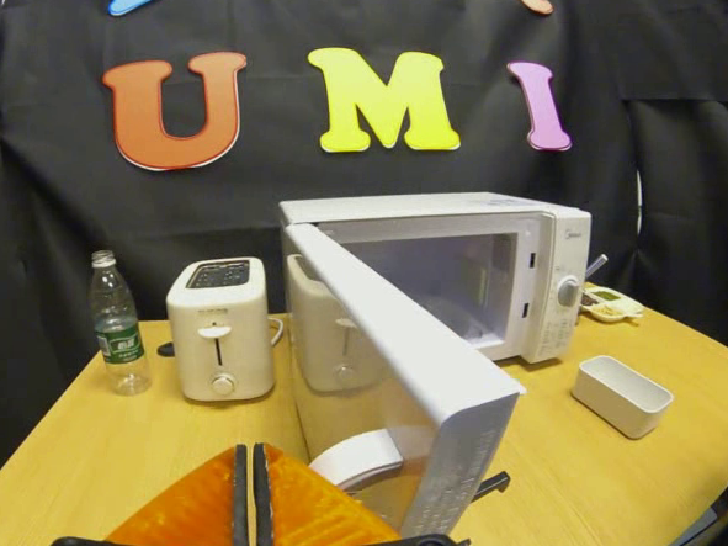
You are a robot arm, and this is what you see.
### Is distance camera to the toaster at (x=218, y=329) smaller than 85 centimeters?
yes

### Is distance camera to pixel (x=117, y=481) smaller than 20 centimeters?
no

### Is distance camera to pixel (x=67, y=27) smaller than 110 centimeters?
yes

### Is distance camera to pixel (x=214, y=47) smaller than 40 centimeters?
no

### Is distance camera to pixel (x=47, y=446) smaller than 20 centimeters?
no

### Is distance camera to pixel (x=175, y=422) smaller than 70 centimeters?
yes

